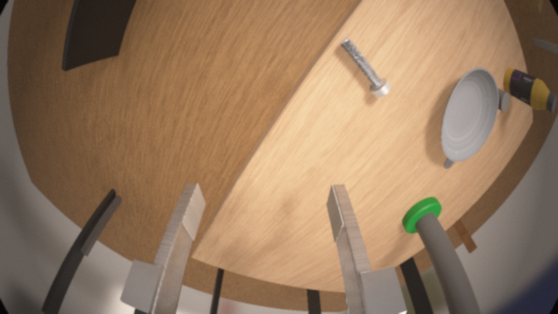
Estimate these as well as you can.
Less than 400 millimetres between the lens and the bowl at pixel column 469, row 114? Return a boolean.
True
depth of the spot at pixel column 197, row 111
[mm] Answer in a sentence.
The spot at pixel column 197, row 111 has a depth from the camera of 1156 millimetres.
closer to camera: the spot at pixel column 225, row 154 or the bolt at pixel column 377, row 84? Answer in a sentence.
The nearer to the camera, of the spot at pixel column 225, row 154 and the bolt at pixel column 377, row 84, is the bolt at pixel column 377, row 84.
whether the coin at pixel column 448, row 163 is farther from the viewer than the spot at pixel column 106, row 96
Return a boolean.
False
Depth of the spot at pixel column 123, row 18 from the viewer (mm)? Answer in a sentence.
From the viewpoint of this photo, the spot at pixel column 123, row 18 is 711 millimetres away.
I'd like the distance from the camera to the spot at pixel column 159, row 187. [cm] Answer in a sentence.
Measured from the camera, the spot at pixel column 159, row 187 is 152.4 centimetres away.
